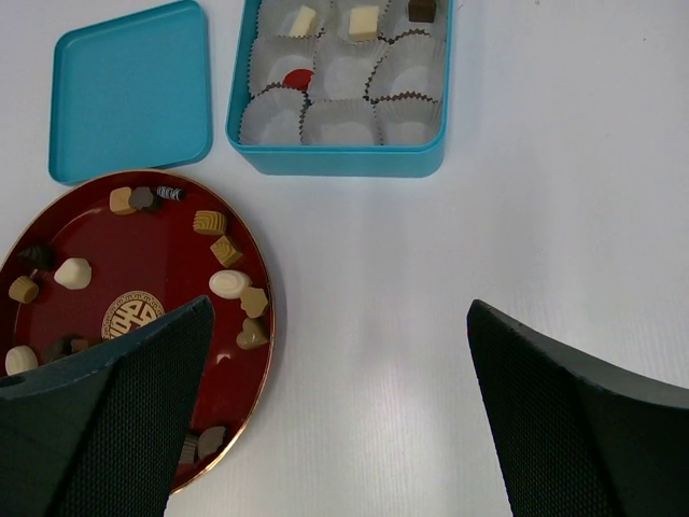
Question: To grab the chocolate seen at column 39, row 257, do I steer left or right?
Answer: left

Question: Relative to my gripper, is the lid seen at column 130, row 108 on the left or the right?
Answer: left

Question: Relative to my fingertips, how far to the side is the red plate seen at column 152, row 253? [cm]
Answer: left 18.8 centimeters

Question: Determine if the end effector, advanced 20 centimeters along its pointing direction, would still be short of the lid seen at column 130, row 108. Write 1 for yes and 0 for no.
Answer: 1

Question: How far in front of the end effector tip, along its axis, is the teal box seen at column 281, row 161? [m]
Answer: 0.218 meters

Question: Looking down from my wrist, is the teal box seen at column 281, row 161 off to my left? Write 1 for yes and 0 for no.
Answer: 1

